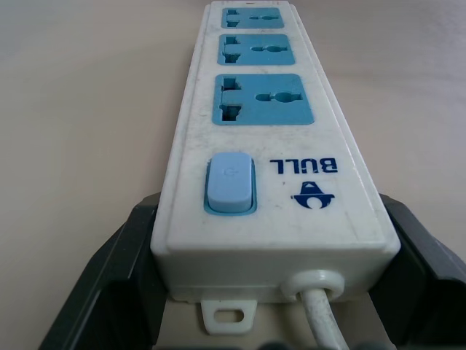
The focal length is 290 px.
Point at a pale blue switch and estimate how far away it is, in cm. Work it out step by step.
Pixel: (229, 185)
Endpoints: (207, 183), (252, 183)
Size in pixels = 252 - 207 = 45 px
Physical size ≈ 1.1 cm
Depth = focal length · physical size / size in pixels = 290 · 1.1 / 45 = 7.1 cm
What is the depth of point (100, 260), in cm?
6.3
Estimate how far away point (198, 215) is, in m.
0.07
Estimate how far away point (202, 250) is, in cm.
6.4
